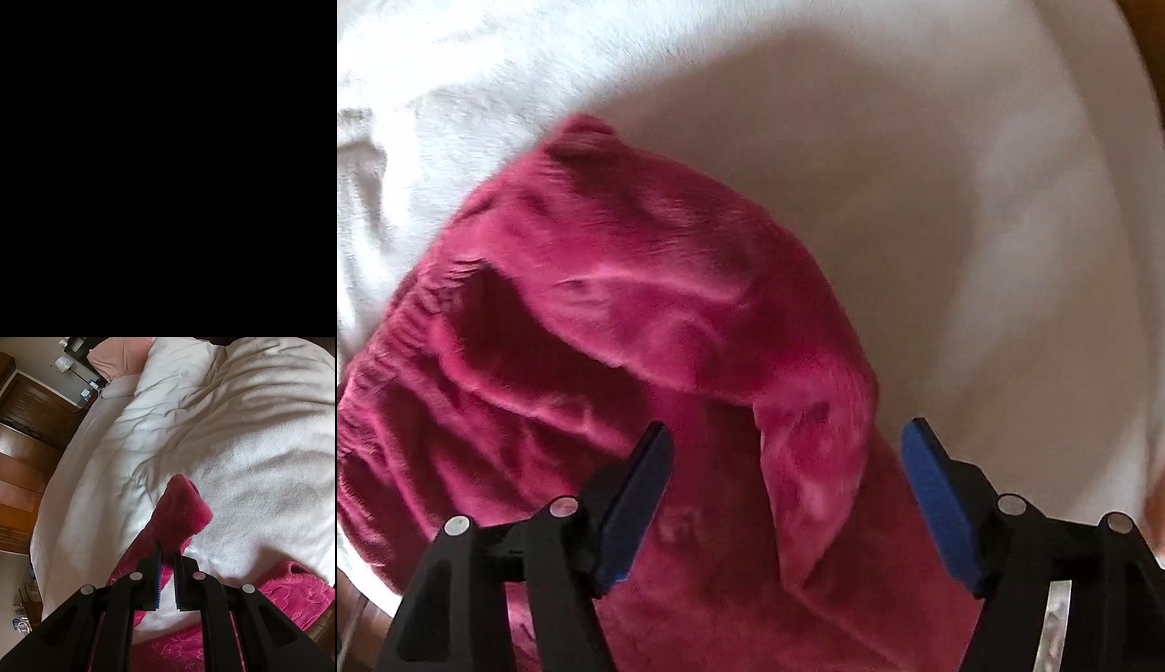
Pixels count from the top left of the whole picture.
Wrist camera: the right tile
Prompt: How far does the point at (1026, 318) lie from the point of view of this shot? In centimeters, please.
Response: approximately 21.3 centimeters

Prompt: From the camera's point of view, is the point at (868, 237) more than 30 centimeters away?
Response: nope

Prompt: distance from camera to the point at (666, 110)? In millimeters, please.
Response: approximately 149 millimeters

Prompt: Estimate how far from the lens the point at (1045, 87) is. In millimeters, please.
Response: approximately 176 millimeters

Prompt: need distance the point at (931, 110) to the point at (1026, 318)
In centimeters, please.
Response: approximately 14.3 centimeters

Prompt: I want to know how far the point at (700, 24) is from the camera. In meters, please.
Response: approximately 0.135 meters

